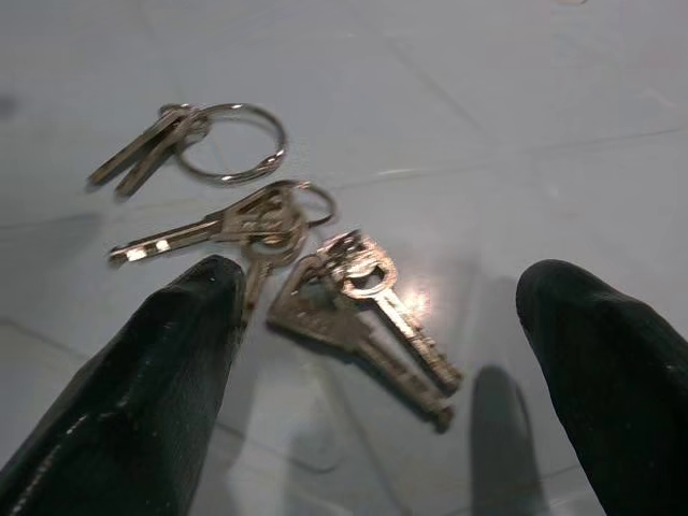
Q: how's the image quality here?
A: a bit dim, soft and grainy
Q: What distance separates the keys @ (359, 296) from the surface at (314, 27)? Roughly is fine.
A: 17 cm
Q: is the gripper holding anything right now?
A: no, its fingers are open with nothing gripped between them.
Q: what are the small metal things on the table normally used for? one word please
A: unlocking
